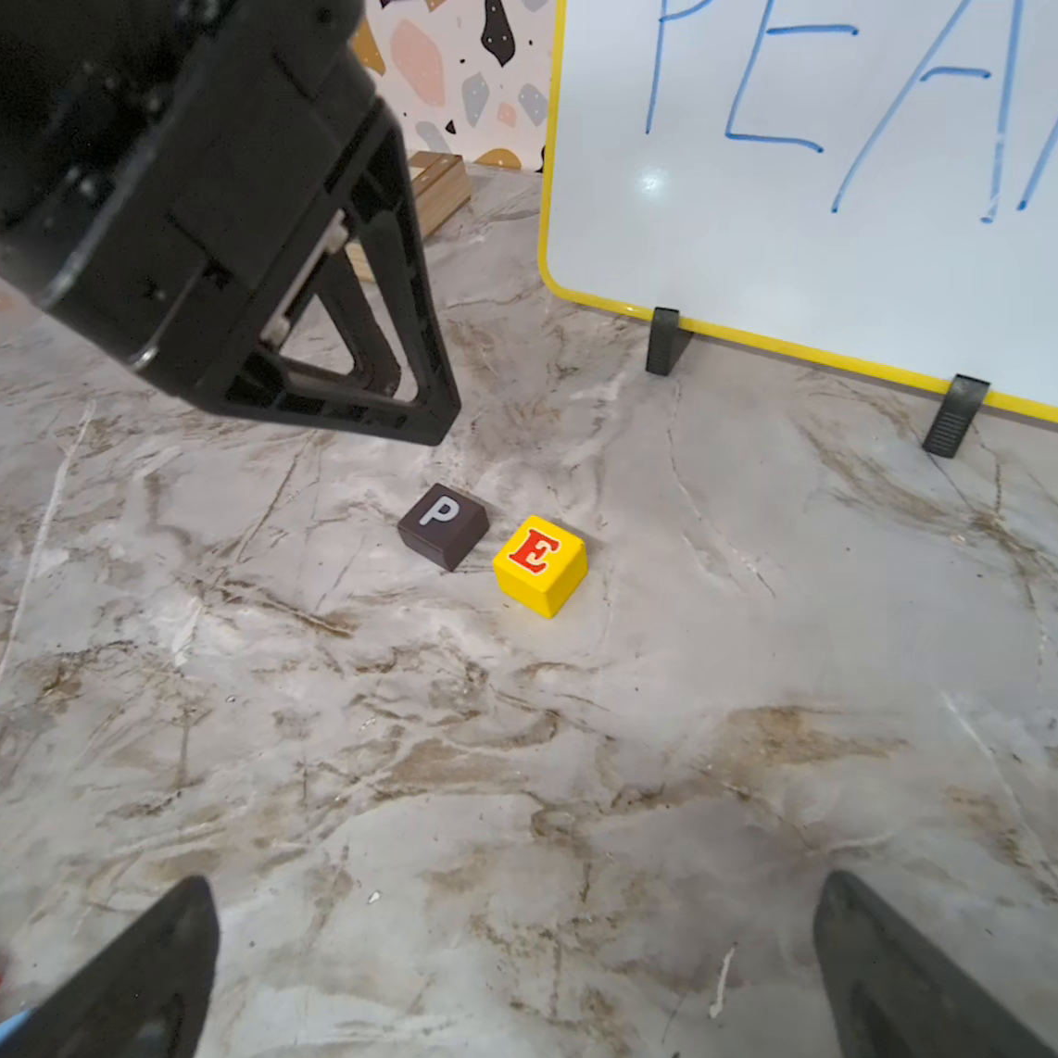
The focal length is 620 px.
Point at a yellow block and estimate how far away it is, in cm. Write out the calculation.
Location: (540, 565)
Edge pixels: (515, 599), (566, 531)
Span in the image = √((566 − 515)² + (599 − 531)²) = 85 px
Actual span ≈ 3.3 cm
Depth = focal length × actual span / span in the image = 620 × 3.3 / 85 = 24.1 cm
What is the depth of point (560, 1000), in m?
0.184
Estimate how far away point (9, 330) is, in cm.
55.0
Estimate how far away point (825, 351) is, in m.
0.295
